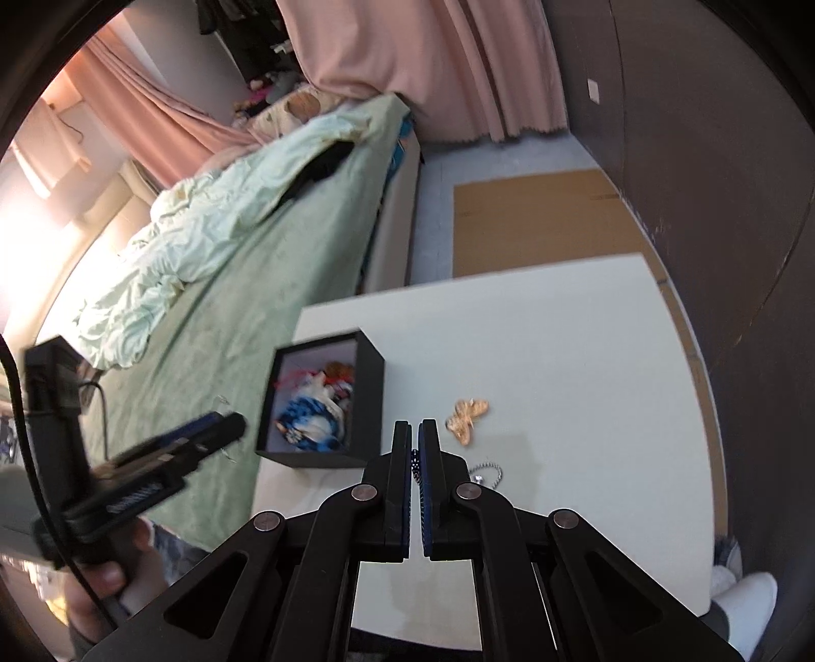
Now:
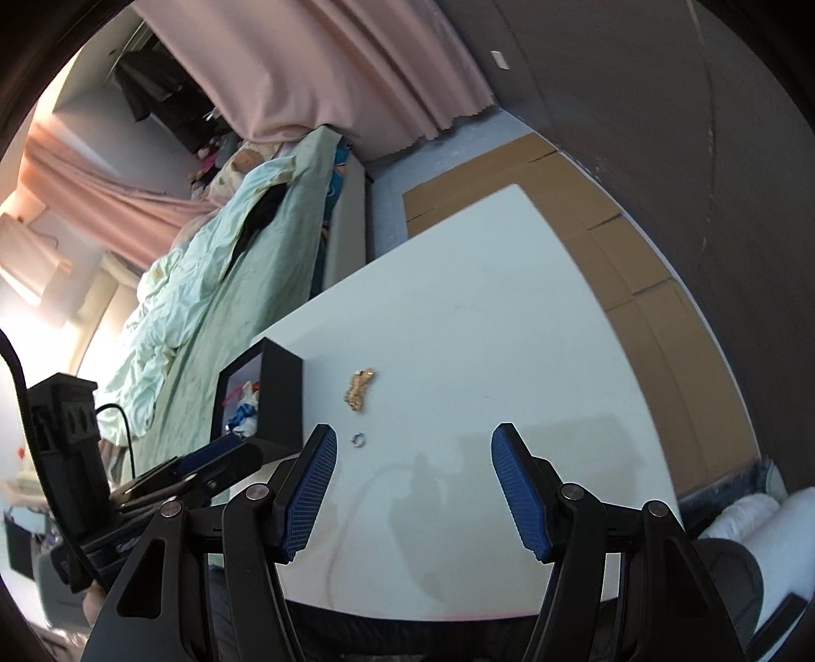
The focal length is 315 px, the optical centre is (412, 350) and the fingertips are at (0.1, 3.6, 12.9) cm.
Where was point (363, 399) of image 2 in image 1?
[472, 432]
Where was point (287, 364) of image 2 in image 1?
[373, 365]
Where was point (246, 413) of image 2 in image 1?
[314, 411]
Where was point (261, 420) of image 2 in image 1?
[348, 432]
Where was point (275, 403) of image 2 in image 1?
[360, 410]
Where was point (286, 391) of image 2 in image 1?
[369, 396]
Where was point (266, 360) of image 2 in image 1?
[360, 357]
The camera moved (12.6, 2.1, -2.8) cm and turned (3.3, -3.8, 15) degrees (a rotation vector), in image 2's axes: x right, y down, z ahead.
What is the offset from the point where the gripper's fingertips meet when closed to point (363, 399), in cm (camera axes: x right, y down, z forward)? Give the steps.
Same point in image 1: (472, 432)
Lens distortion: small
Without the rotation = (472, 432) rotated by (-3.3, 3.8, -15) degrees = (517, 431)
Parallax in x = 517 - 363 = 154 px
Pixels from centre = 517 - 412 = 105 px
Depth = (focal length * move right - pixels from centre * move ahead) / parallax = (315 * 12.6 - 105 * (-2.8)) / 154 = (3969 - (-294)) / 154 = 4263 / 154 = 27.7 cm
Right of the camera = (x - centre x) * depth / focal length = (363 - 412) * 27.7 / 315 = -4.3 cm
Down from the camera = (y - centre y) * depth / focal length = (399 - 350) * 27.7 / 315 = 4.3 cm
Offset = (right, down, depth) - fingertips = (-4.3, 4.3, 27.7) - (0.1, 3.6, 12.9) = (-4.4, 0.7, 14.8) cm
Between the fingers? no
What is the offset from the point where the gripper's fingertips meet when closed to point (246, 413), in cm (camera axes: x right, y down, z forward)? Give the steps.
Same point in image 1: (314, 411)
Lens distortion: too large to triangulate
Depth ≈ 29.7 cm
Right of the camera ≈ -17.6 cm
Down from the camera ≈ 6.7 cm
Offset = (right, down, depth) - fingertips = (-17.6, 6.7, 29.7) - (0.1, 3.6, 12.9) = (-17.7, 3.1, 16.8) cm
Between the fingers? no
